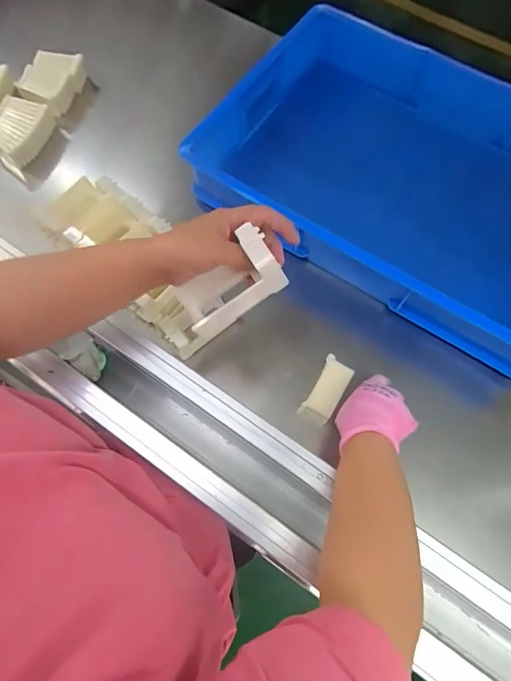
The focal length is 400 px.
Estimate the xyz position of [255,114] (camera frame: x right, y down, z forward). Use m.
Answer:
(0.003, -0.379, 0.705)

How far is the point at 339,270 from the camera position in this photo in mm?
610

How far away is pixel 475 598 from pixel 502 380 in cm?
29.7

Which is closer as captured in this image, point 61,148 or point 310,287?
point 310,287

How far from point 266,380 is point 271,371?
0.02 metres

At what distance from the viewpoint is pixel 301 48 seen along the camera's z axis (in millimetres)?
718

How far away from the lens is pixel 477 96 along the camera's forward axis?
704 mm

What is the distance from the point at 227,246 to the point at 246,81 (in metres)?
0.44

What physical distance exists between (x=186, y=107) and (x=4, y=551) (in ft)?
3.12

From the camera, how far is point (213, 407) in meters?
0.42

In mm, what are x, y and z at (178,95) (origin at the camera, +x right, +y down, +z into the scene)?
(-164, -530, 916)

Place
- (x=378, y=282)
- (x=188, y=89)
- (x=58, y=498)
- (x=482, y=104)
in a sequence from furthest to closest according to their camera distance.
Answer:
(x=188, y=89), (x=482, y=104), (x=378, y=282), (x=58, y=498)

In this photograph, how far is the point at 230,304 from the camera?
0.37 meters

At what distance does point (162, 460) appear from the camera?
1.314ft

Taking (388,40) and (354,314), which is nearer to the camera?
(354,314)

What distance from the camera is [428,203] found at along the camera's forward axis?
79.0 cm

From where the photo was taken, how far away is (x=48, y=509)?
0.763 feet

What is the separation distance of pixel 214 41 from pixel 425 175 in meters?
0.53

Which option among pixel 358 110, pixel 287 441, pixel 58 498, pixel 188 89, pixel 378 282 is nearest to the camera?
pixel 58 498

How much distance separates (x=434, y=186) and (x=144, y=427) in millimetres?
708

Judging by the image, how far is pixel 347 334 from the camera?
629 millimetres

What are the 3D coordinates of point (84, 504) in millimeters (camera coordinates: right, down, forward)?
(-108, 106, 250)

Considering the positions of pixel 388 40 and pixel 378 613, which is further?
pixel 388 40
